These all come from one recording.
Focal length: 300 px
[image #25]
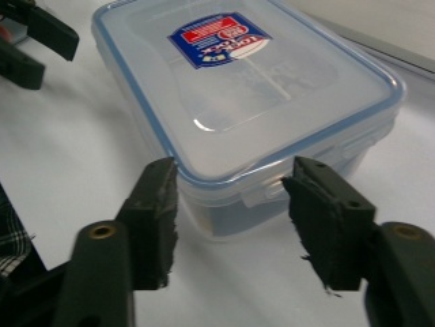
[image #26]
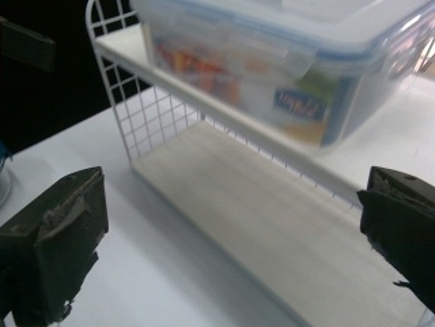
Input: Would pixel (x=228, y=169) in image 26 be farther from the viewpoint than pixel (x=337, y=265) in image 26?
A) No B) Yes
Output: B)
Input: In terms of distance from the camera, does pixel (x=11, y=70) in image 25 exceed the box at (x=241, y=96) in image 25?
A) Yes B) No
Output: A)
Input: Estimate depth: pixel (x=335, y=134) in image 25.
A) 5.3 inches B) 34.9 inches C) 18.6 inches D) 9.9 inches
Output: A)
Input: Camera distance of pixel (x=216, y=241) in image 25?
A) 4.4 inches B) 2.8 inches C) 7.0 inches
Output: C)
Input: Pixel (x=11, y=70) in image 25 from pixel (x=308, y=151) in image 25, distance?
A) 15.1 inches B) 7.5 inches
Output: B)
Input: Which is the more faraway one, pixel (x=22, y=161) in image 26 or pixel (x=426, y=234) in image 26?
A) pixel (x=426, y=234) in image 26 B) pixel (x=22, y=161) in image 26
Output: B)
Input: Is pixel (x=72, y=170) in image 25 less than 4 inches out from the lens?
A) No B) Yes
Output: A)
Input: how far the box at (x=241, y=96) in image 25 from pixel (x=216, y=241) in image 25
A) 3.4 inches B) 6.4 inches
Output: A)
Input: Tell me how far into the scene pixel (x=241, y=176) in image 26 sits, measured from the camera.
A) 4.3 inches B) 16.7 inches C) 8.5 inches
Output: B)
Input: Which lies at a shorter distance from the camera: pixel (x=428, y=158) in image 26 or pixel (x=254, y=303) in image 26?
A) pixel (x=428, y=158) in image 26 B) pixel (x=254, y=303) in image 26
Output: A)
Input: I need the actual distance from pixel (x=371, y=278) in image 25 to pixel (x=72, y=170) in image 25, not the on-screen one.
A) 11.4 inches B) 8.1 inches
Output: B)
